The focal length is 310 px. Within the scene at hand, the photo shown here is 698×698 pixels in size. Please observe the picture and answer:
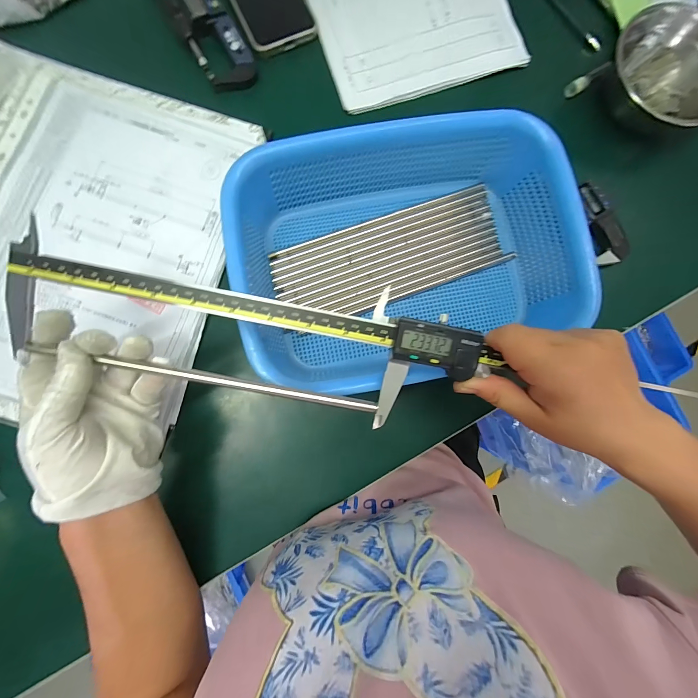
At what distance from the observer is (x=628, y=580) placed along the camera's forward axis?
8.26 inches

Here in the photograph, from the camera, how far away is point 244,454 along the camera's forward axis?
31.5 cm

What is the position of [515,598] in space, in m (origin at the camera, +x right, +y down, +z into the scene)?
(0.087, 0.130, 0.162)

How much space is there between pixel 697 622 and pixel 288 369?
12.16 inches

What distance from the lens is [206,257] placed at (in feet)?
0.984

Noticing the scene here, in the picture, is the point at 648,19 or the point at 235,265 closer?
the point at 235,265

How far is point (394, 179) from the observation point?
0.318 metres

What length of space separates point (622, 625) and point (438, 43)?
0.496m

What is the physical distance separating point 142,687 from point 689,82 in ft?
2.423

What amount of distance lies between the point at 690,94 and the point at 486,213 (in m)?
0.256

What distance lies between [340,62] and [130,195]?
10.17 inches

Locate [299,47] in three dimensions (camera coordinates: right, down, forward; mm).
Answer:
(-53, -321, 329)

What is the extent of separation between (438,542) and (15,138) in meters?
0.503

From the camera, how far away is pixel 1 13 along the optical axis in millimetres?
297

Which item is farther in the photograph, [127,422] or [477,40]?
[477,40]

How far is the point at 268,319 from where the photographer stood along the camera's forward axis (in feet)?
0.679

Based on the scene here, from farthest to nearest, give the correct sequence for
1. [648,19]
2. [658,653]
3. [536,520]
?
[536,520], [648,19], [658,653]

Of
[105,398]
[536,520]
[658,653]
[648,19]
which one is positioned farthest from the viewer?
[536,520]

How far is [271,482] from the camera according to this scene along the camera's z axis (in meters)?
0.317

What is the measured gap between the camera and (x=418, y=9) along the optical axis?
1.085 ft

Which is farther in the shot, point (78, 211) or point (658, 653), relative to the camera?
point (78, 211)

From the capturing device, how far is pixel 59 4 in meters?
0.311

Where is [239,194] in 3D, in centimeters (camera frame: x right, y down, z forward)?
(-8.7, -12.3, 24.5)
